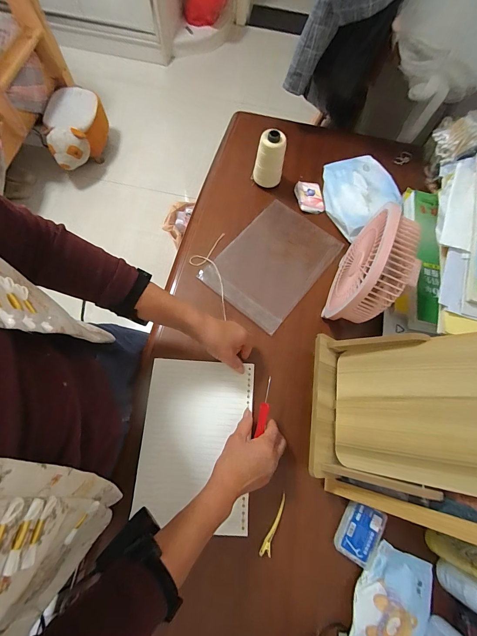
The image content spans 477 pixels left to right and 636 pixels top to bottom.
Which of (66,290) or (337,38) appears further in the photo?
(337,38)

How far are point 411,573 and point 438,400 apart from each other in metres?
0.279

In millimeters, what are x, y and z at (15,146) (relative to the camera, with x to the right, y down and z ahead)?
(-1108, -849, 1470)

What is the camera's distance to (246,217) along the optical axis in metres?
0.662

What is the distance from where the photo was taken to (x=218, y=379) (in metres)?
0.519

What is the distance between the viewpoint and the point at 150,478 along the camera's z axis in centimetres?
45.6

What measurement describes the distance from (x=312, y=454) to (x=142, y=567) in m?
0.243

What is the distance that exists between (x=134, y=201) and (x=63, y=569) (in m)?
1.743

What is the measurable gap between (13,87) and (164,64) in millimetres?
1269

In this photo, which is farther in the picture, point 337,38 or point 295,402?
point 337,38

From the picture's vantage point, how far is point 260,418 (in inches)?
18.37

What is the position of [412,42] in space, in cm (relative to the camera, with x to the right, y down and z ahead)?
(34.2, -54.3, 58.4)

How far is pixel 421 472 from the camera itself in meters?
0.348

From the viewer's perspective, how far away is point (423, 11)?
547 millimetres

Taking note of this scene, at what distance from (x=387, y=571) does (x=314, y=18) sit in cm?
94.5

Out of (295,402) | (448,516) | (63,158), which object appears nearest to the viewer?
(448,516)

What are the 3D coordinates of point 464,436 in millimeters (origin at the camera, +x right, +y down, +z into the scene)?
(250, 132, 329)

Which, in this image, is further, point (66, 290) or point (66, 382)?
point (66, 290)

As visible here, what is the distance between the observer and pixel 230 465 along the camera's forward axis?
1.301ft

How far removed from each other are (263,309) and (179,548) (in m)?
0.379

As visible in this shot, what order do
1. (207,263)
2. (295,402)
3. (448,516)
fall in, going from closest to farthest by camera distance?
(448,516), (295,402), (207,263)

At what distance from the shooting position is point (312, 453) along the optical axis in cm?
42.1

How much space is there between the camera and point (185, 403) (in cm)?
50.3
